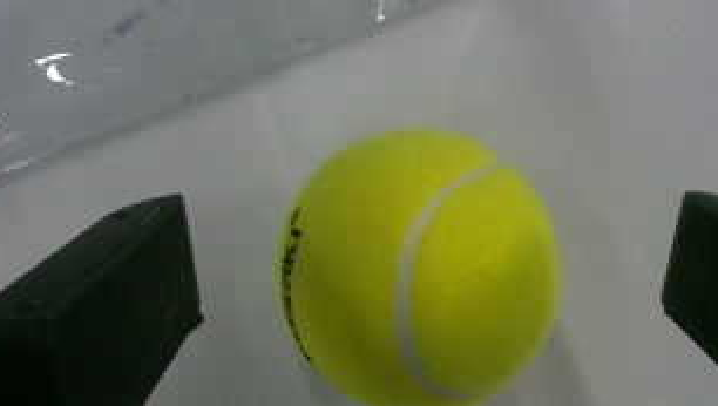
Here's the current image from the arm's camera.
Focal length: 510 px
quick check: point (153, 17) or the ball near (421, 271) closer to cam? The ball near (421, 271).
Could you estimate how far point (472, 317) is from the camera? 9.3 cm.
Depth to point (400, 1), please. 17.1 cm.
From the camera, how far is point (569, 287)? 15.1 cm.
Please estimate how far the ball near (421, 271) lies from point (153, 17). 13.8 cm.
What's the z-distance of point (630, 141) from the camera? 15.8 cm.
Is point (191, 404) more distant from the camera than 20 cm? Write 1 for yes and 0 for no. 0
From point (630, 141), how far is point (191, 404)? 15.9 cm.
